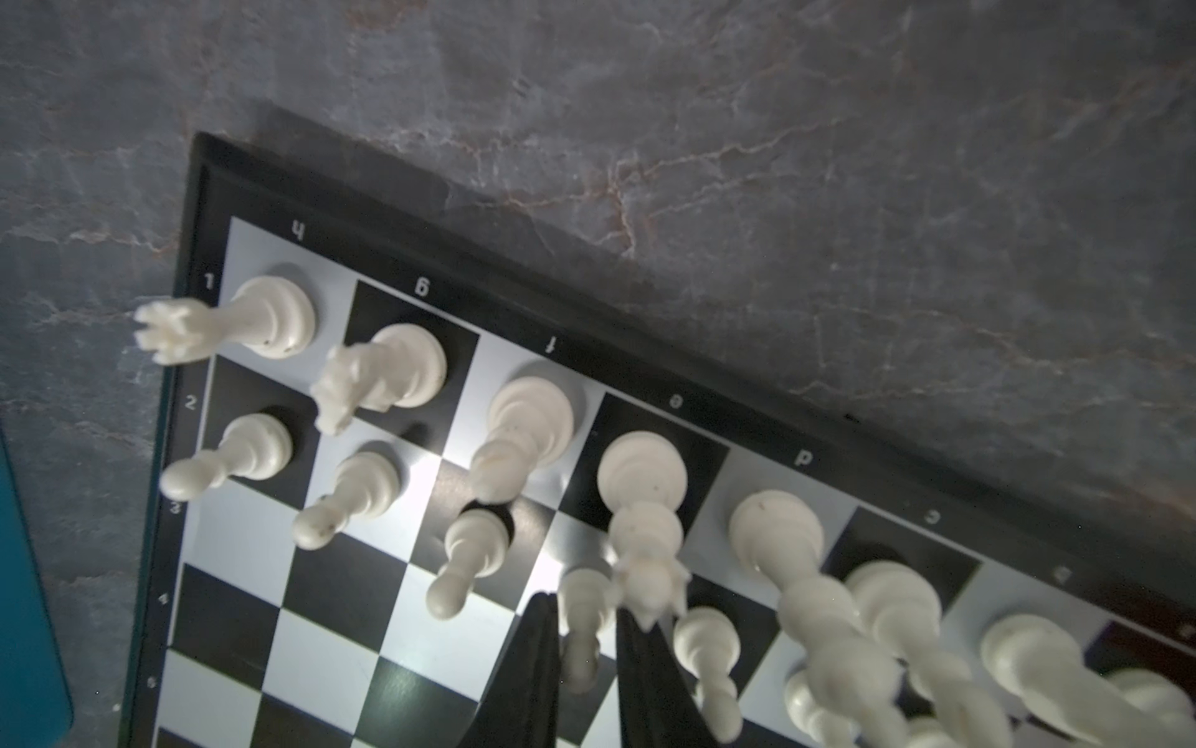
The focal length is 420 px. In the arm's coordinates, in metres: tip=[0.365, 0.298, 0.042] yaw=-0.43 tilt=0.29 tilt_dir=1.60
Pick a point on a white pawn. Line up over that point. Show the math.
White pawn: pixel (586, 608)
Where the gripper would land: (580, 610)
Error right in the image ≈ 0.000 m
Error up in the image ≈ -0.001 m
Image right, in the arm's axes = (cos(yaw), sin(yaw)) = (cos(-0.43), sin(-0.43)) = (0.909, -0.417)
Image up, in the arm's axes = (-sin(yaw), cos(yaw)) = (0.417, 0.909)
Move = error right × image right + error up × image up = 0.000 × (0.909, -0.417) + (-0.001) × (0.417, 0.909) = (0.000, -0.001) m
New position = tip + move = (0.365, 0.298) + (0.000, -0.001) = (0.365, 0.297) m
Distance to move = √(0.000² + (-0.001)²) = 0.001 m
Lined up before the move (within 0.02 m)? 0.001 < 0.02, so yes
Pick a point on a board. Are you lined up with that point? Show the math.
Board: pixel (259, 616)
Where the gripper would land: (580, 610)
Error right in the image ≈ -0.098 m
Error up in the image ≈ -0.022 m
Image right, in the arm's axes = (cos(yaw), sin(yaw)) = (cos(-0.43), sin(-0.43)) = (0.909, -0.417)
Image up, in the arm's axes = (-sin(yaw), cos(yaw)) = (0.417, 0.909)
Move = error right × image right + error up × image up = -0.098 × (0.909, -0.417) + (-0.022) × (0.417, 0.909) = (-0.098, 0.021) m
New position = tip + move = (0.365, 0.298) + (-0.098, 0.021) = (0.267, 0.319) m
Distance to move = √((-0.098)² + 0.021²) = 0.100 m
Lined up (within 0.02 m)? 0.100 ≥ 0.02, so no
